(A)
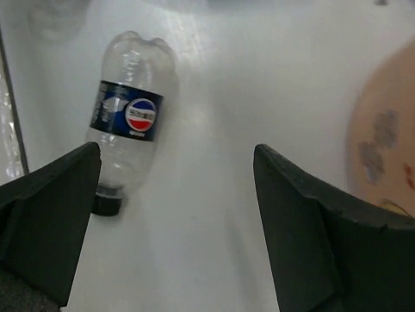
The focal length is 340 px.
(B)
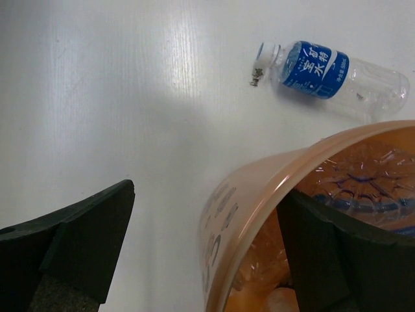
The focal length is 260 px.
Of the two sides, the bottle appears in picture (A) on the left.
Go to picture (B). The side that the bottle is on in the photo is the right.
